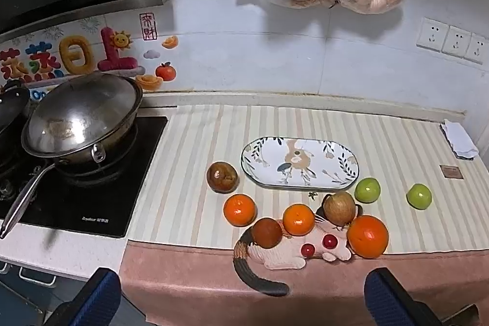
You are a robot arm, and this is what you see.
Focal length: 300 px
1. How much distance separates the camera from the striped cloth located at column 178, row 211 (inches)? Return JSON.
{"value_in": 24.7}
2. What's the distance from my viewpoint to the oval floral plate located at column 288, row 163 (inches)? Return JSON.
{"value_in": 27.8}
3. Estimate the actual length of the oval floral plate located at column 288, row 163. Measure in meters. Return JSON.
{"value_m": 0.282}
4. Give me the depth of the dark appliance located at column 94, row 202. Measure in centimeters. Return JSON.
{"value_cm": 63.6}
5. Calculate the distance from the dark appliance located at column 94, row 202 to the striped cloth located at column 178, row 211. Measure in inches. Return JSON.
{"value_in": 8.2}
